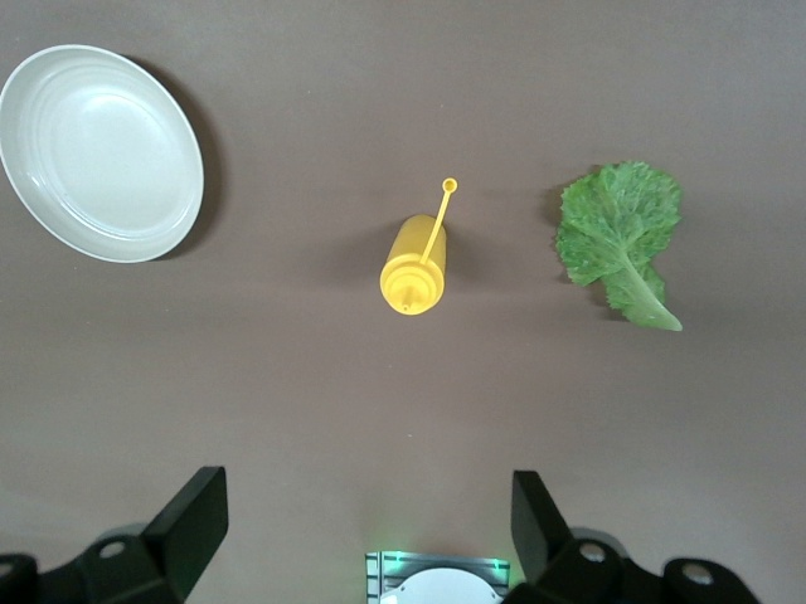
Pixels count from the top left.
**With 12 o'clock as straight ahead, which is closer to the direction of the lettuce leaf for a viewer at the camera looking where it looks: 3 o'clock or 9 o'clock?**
3 o'clock

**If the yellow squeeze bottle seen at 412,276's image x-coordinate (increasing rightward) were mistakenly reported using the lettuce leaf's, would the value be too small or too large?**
too large

